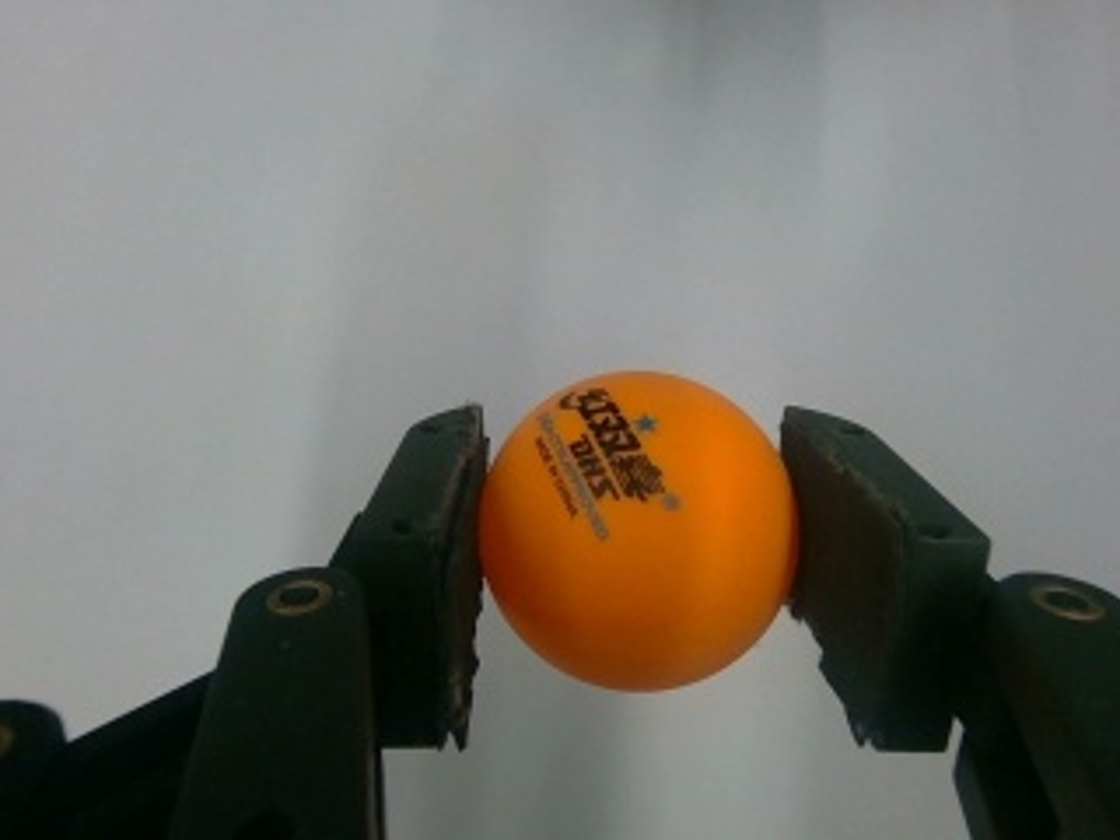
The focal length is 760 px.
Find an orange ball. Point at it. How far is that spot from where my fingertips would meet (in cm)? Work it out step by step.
Where the fingertips would meet: at (631, 470), depth ≈ 11.4 cm
Orange ball: at (635, 505), depth ≈ 7.5 cm
Ahead = object depth − fingertip depth = 7.5 − 11.4 = -3.9 cm
Right of the fingertips ≈ -0.3 cm
Down from the fingertips ≈ 0.1 cm
Straight-line distance = √(ahead² + right² + down²) = √((-3.9)² + (-0.3)² + 0.1²) = 3.9 cm
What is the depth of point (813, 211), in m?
0.232
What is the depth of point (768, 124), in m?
0.243
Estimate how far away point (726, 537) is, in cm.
7.5
